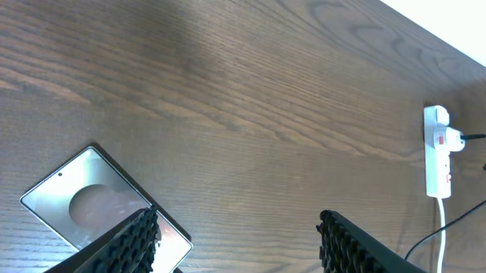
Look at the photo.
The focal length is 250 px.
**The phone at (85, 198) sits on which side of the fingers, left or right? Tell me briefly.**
The phone at (85, 198) lies to the gripper's left.

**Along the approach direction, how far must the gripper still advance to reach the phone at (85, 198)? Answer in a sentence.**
Along the tool axis, the phone at (85, 198) sits beyond the tool tip by 124 millimetres.

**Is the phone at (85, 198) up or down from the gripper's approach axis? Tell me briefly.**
Go down.

